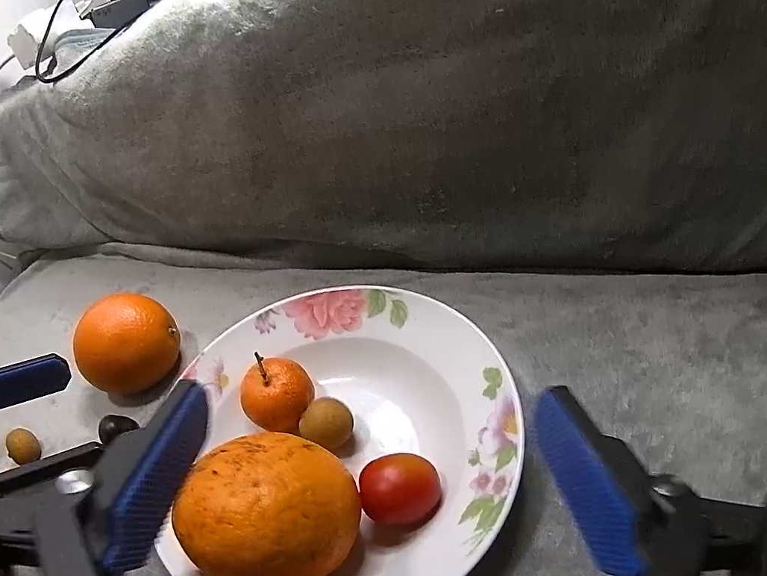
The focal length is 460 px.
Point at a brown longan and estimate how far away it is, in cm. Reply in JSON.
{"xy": [324, 424], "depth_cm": 19.8}
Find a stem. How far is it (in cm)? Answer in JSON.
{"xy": [263, 370], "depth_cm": 21.4}
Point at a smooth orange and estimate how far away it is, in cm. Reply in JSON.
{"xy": [127, 344], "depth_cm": 24.7}
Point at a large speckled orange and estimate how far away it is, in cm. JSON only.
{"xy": [266, 511], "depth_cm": 13.1}
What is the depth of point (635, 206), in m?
0.225
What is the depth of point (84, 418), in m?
0.267
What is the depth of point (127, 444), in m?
0.082
